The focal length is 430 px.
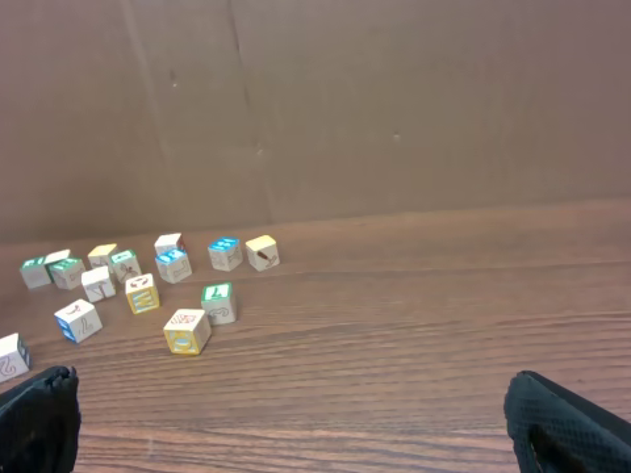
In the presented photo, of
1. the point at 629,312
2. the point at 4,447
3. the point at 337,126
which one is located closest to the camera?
the point at 4,447

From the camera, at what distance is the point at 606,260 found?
17.64 inches

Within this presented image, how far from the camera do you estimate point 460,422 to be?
29.8 cm

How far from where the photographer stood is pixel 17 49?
1.934ft

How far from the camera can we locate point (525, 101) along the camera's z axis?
54.4cm

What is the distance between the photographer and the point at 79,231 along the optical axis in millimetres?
719

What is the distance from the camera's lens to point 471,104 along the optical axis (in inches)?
21.73

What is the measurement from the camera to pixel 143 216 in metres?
0.683

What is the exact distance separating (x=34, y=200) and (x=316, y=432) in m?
0.656

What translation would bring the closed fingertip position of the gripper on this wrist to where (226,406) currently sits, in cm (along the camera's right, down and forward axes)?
(-6.7, 10.1, 24.1)

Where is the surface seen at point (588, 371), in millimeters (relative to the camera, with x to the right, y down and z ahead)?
(204, 101, 323)

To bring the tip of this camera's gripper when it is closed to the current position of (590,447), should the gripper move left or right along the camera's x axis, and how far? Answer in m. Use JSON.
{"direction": "right", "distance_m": 0.048}

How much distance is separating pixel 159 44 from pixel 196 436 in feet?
1.605

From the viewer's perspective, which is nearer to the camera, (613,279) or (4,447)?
(4,447)

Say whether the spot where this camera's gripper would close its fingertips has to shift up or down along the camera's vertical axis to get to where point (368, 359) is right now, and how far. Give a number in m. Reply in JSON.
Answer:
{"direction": "down", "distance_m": 0.070}

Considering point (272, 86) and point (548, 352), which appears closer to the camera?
point (548, 352)

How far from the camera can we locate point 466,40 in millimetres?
520

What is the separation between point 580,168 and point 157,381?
0.573m

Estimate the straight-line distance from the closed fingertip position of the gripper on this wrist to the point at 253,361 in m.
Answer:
0.300

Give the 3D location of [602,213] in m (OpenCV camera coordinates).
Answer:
(0.360, -0.029, 0.541)

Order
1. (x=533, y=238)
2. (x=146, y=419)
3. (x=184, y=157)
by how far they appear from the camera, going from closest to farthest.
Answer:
(x=146, y=419), (x=533, y=238), (x=184, y=157)

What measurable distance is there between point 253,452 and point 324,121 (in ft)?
1.388

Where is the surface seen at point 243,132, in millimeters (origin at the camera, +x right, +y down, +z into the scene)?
(-102, -148, 599)

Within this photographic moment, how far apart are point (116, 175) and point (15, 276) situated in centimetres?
20.7

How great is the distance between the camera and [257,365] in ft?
1.225

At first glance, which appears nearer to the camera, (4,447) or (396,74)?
(4,447)

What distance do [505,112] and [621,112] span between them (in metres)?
0.137
